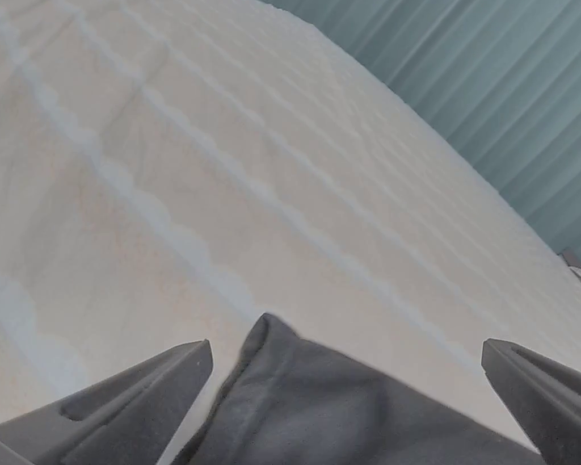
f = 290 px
the surface at (337,24) camera range: 116.1 centimetres
the surface at (517,21) depth estimate: 80.1 centimetres
the surface at (459,87) behind the surface at (398,231) (depth): 78.5 centimetres
camera depth of the surface at (120,300): 11.2 centimetres
